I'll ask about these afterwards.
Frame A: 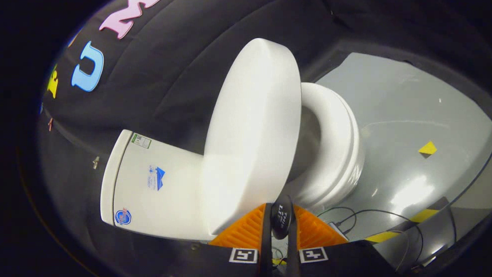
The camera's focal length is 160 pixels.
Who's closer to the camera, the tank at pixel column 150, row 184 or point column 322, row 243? Point column 322, row 243 is in front.
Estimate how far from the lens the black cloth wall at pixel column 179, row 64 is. It's roughly 63.8 cm from the lens.
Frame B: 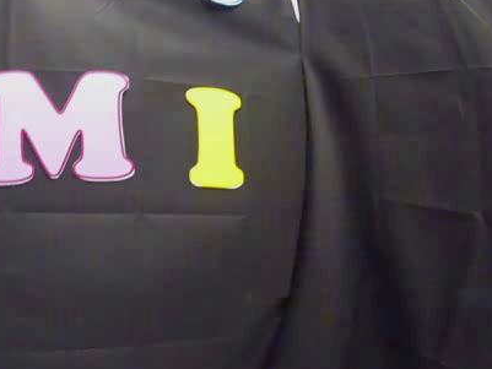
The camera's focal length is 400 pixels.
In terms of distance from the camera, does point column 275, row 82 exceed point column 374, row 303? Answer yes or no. yes
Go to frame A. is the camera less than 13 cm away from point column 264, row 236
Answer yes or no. yes
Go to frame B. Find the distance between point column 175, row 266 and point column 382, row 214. The distance is about 58.9 cm.
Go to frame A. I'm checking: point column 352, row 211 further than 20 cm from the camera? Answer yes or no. yes
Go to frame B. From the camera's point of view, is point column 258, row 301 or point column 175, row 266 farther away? Point column 258, row 301 is the farther one.
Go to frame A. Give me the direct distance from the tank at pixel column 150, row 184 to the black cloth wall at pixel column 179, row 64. approx 58.5 cm
